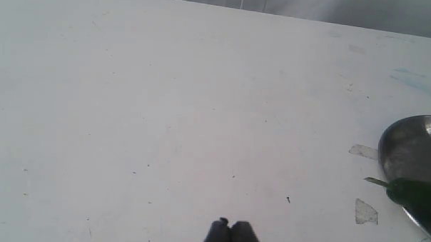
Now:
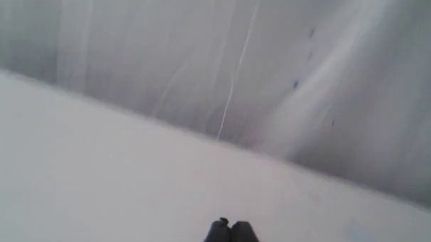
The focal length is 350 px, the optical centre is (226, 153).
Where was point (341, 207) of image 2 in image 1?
[388, 64]
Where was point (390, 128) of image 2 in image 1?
out of view
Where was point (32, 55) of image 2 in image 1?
out of view
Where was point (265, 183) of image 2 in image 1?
[298, 48]
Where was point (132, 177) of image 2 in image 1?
[152, 59]
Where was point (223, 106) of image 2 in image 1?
out of view
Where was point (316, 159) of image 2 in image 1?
[357, 14]
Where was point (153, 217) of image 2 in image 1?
[181, 97]
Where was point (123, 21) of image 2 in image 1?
out of view
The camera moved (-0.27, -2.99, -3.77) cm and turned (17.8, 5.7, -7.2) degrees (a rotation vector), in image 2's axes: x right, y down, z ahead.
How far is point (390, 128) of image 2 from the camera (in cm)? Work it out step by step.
Match in image 1: out of view, so can't triangulate
Depth ≈ 81.6 cm
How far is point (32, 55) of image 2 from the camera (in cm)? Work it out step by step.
Match in image 1: out of view, so can't triangulate
Depth ≈ 77.5 cm
